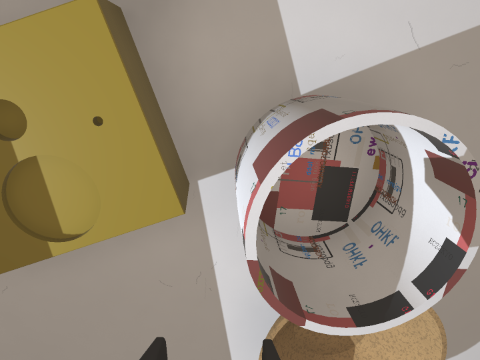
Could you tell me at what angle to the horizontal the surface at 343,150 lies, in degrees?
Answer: 0
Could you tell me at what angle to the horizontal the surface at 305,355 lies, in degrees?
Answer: 42
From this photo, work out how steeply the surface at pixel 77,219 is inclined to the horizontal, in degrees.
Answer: 0
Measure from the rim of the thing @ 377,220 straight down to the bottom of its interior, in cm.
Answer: 8.8
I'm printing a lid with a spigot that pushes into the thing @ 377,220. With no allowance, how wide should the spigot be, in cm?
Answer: 9.8
